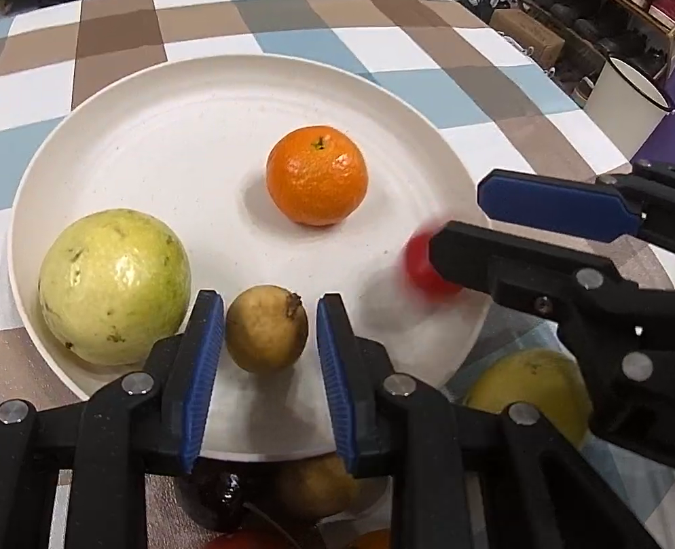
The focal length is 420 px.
depth reading for point 377,254: 0.19 meters.
depth reading for point 302,120: 0.22 meters.
depth reading for point 553,205: 0.13 meters.
depth reading for point 331,12: 0.31 meters.
